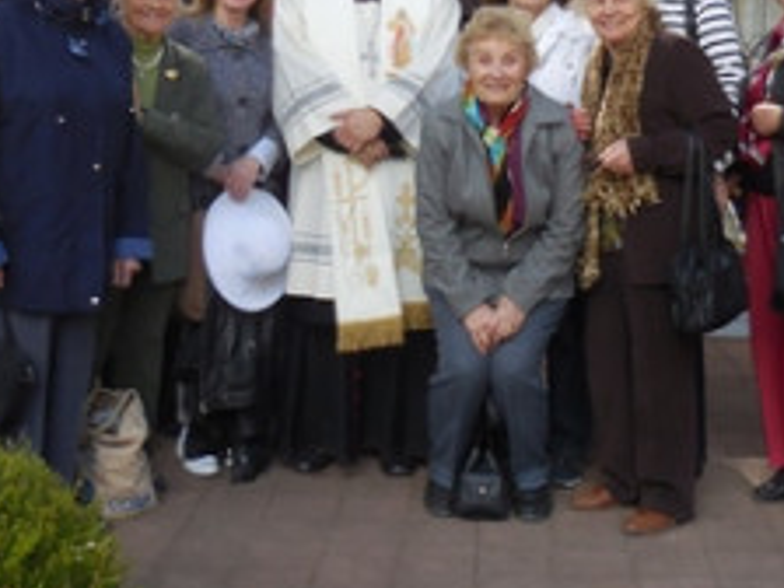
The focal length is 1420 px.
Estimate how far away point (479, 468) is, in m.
4.809
